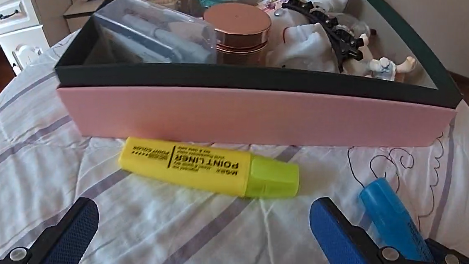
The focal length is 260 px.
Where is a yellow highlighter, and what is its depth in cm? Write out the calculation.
Pixel: (208, 166)
Opposite edges: (206, 191), (212, 147)
Apparent size = sqrt((212 - 206)**2 + (191 - 147)**2) = 44 px
Real size ~ 2.5 cm
Depth = focal length * real size / apparent size = 260 * 2.5 / 44 = 14.8 cm
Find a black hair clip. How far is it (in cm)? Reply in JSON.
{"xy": [328, 27], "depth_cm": 16.9}
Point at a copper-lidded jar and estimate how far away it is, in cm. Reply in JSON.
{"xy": [237, 27], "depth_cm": 14.7}
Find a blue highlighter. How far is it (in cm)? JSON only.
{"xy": [393, 226], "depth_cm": 10.5}
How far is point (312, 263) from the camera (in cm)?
11.0
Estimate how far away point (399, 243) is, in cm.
9.8
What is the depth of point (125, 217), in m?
0.127
